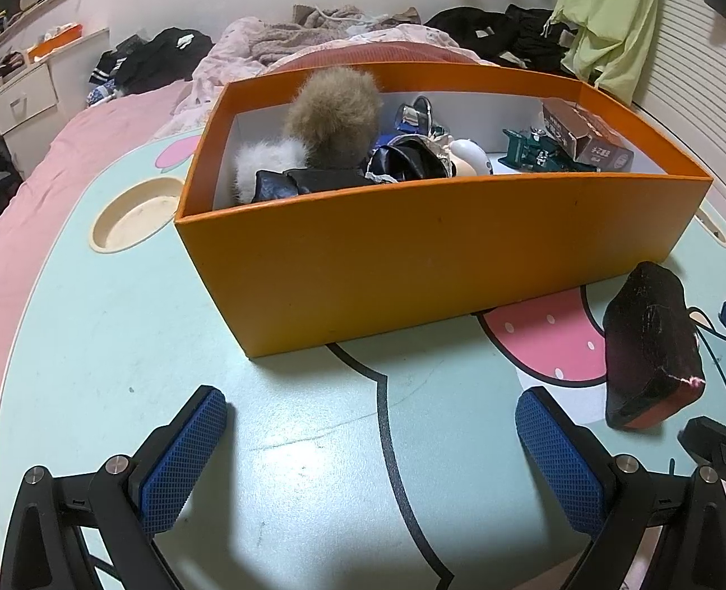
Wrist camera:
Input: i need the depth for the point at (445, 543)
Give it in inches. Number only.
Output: 3.4
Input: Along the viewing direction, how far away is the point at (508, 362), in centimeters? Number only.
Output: 12.8
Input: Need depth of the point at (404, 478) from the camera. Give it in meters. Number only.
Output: 0.102
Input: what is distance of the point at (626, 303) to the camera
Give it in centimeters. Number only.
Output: 11.4
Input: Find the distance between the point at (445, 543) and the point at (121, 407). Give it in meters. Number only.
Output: 0.134
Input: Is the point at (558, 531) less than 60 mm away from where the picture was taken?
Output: No.
